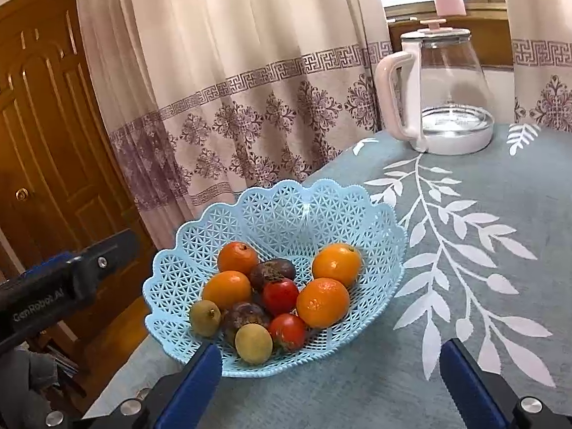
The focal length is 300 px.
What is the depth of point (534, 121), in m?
0.44
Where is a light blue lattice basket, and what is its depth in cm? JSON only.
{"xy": [288, 220], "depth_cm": 31.4}
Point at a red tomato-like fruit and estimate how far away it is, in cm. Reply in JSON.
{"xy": [288, 329], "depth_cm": 20.4}
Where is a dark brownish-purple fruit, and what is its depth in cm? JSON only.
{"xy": [274, 269], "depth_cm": 24.7}
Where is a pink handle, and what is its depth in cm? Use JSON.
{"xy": [389, 64], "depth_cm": 33.8}
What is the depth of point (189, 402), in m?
0.08
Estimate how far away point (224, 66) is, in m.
0.66
